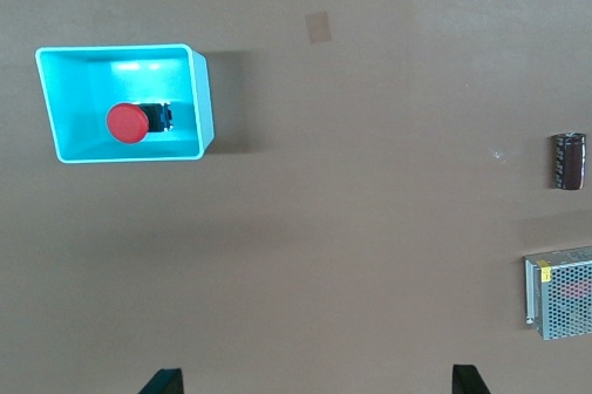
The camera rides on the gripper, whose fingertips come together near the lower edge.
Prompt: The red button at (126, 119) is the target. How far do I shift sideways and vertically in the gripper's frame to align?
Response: Left: 19.7 centimeters / up: 12.0 centimeters

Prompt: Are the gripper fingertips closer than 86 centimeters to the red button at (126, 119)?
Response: Yes

